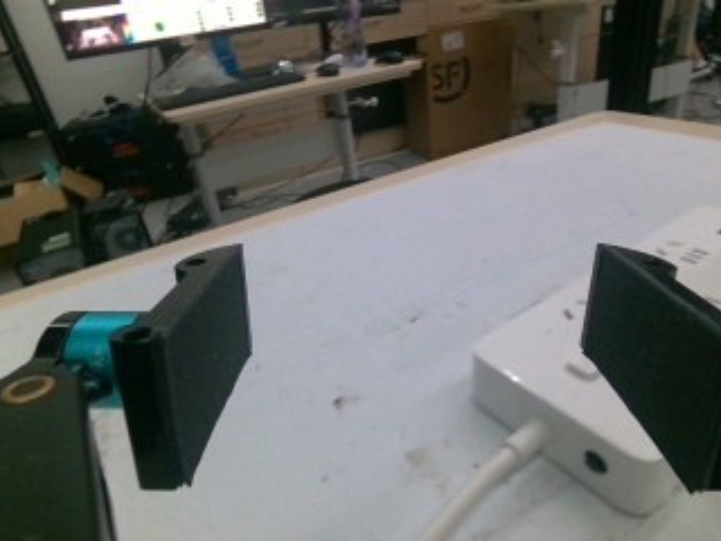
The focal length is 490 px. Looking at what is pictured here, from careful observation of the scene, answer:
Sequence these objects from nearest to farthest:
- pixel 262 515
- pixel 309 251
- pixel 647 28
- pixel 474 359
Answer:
1. pixel 262 515
2. pixel 474 359
3. pixel 309 251
4. pixel 647 28

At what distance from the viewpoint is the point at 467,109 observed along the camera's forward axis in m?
2.634

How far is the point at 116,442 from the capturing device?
0.792 feet

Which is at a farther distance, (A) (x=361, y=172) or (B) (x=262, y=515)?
(A) (x=361, y=172)

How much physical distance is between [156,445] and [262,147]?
6.320 ft

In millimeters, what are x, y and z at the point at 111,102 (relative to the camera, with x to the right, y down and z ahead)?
(-1320, -892, 2620)

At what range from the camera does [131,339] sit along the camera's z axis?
0.228 feet

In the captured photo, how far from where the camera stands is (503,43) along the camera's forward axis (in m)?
2.565

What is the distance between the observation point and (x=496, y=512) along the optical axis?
0.182m

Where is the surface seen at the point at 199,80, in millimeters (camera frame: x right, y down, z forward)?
(-504, -597, 1543)

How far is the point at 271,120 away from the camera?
2.411m

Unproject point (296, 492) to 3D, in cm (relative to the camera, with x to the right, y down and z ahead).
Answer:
(-2.7, 9.2, 20.3)

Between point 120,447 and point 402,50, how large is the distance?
8.510 ft

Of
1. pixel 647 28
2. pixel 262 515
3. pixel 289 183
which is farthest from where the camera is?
pixel 289 183

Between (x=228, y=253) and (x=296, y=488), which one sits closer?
(x=228, y=253)

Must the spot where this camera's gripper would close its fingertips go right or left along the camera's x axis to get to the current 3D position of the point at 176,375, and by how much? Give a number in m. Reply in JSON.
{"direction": "left", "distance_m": 0.040}

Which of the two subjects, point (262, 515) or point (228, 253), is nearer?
point (228, 253)

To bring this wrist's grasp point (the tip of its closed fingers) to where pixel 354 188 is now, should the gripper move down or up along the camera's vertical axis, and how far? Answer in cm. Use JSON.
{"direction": "up", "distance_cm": 9.3}

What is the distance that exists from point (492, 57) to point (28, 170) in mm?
2544

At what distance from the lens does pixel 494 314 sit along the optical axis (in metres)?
0.289

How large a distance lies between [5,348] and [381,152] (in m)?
2.586

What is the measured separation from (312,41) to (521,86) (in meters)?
1.185

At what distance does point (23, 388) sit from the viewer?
62 millimetres

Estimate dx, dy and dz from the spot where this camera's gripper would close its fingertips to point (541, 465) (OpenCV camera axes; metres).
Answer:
(0.061, 0.072, 0.083)

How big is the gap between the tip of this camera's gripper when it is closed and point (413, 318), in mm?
185

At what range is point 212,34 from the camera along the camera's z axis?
1567 mm

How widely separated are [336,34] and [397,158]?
0.988m
